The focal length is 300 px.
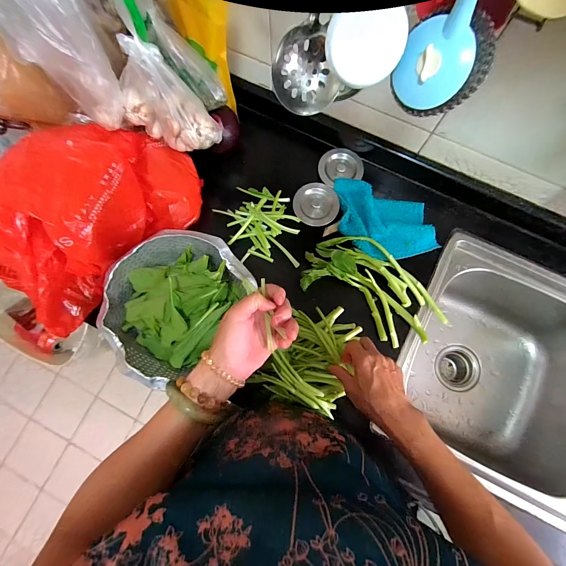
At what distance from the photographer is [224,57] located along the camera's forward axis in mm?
501

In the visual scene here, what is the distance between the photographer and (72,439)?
50.95 inches

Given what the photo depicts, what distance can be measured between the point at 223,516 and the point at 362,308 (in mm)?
418

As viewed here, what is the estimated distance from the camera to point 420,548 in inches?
7.02

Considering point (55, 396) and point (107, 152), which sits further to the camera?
point (55, 396)

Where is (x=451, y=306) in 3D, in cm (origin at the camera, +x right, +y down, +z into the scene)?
(44.4, 6.2, 79.4)

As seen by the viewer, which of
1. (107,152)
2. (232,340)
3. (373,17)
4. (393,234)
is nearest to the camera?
(373,17)

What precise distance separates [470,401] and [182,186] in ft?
2.695

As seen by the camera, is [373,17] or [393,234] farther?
[393,234]

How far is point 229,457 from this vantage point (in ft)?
0.939

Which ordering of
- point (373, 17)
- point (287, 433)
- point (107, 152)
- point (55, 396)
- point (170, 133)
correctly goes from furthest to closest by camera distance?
point (55, 396) > point (170, 133) > point (107, 152) > point (287, 433) > point (373, 17)

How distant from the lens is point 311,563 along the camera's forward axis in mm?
173

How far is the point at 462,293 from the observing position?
809mm

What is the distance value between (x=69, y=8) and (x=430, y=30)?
37.9 cm

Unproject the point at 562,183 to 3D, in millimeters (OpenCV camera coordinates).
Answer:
(451, -161, 493)

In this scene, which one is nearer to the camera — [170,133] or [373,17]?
[373,17]

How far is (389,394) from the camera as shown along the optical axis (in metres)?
0.399

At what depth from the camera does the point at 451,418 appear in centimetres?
74.3

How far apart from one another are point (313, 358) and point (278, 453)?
24.8cm

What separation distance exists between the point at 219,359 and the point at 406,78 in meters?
0.339

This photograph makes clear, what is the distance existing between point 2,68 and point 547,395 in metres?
1.169

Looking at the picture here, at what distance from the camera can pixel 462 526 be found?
1.067 feet

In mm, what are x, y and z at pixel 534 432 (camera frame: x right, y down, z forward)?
(580, 346, 691)
